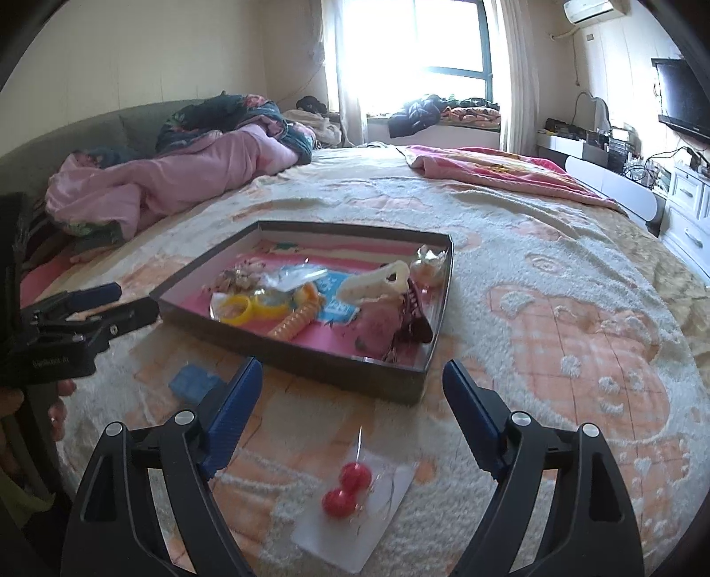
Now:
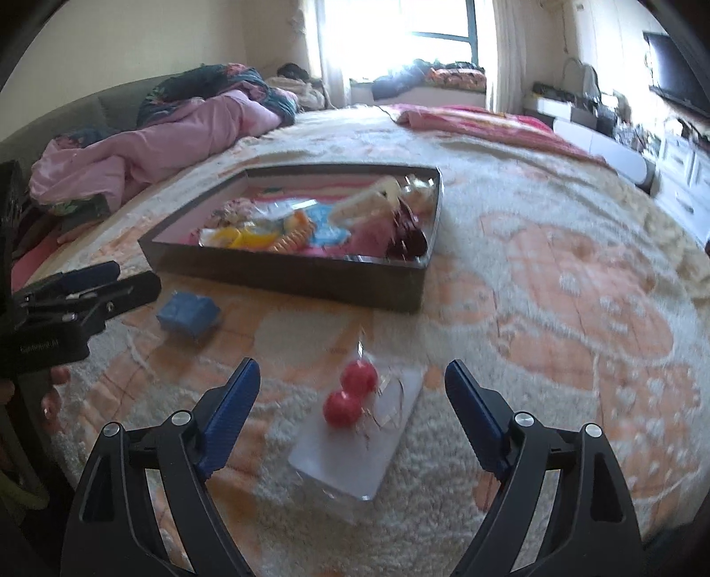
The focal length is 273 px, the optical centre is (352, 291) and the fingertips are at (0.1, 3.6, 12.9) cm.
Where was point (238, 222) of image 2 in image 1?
[248, 288]
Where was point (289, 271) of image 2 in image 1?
[297, 359]
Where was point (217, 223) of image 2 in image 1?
[228, 285]
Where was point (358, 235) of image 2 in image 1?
[365, 321]
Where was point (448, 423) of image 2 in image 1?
[432, 513]
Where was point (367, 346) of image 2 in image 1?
[366, 443]
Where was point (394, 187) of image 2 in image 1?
[404, 270]
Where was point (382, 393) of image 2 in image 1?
[375, 490]
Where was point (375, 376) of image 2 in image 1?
[370, 477]
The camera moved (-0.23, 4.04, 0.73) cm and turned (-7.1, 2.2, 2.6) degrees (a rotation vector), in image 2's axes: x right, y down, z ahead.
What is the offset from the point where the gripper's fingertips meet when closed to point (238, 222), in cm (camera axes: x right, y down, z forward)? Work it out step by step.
Match in image 1: (248, 288)
Lens distortion: too large to triangulate
Depth by eye ≈ 26.3 cm
Right of the camera ≈ -12.0 cm
Down from the camera ≈ -7.3 cm
Offset = (right, down, depth) - fingertips = (-12.0, -7.3, 26.3) - (0.1, 3.6, 12.9) = (-12.1, -10.9, 13.4) cm
Would the fingertips close on that exact spot? no
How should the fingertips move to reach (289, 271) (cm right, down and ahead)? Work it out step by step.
Match in image 1: (297, 359)
Lens distortion: small
With the camera's turn undone = (297, 359) rotated by (7.1, -2.2, -2.6) degrees = (290, 327)
Shift in y = 327 - 271 = 56 px
Pixels from centre = 327 - 291 = 36 px
Depth = (focal length × move down - pixels from centre × move ahead) / shift = (273 × 4.04 - 36 × 0.73) / 56 = (1102.92 - 26.28) / 56 = 1076.64 / 56 = 19.2 cm
Right of the camera = (x - centre x) × depth / focal length = (289 - 352) × 19.2 / 273 = -4.4 cm
Down from the camera = (y - centre y) × depth / focal length = (271 - 291) × 19.2 / 273 = -1.4 cm
Offset = (right, down, depth) - fingertips = (-4.4, -1.4, 19.2) - (0.1, 3.6, 12.9) = (-4.5, -5.0, 6.3) cm
Would the fingertips close on that exact spot? no
